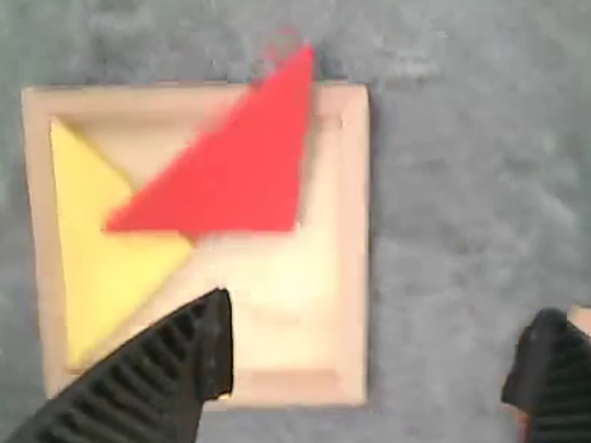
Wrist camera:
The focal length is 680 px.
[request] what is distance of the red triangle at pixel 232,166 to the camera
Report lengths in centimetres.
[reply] 24.1 cm
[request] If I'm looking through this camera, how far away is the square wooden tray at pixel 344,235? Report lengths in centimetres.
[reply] 24.7 cm
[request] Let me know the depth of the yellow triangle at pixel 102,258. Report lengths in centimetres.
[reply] 25.0 cm
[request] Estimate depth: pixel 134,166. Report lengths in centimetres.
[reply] 24.8 cm
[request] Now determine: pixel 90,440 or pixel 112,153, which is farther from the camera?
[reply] Pixel 112,153
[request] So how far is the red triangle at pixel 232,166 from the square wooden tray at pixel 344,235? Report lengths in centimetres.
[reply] 4.7 cm
